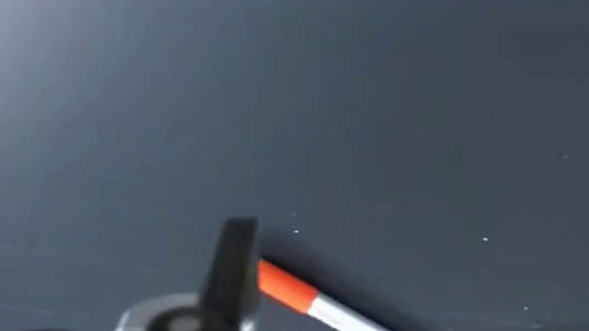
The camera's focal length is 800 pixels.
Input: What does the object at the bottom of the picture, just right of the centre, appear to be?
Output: It appears to be a marker, only part of which is in view.
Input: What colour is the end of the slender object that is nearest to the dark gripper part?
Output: Orange-red
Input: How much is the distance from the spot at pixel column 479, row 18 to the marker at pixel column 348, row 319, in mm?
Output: ~221 mm
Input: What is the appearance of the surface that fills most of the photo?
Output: A dark, smooth, flat surface
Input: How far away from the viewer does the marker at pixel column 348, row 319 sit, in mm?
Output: ~537 mm
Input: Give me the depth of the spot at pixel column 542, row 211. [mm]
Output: ~484 mm
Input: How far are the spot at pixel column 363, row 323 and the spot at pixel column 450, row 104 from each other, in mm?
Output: ~168 mm
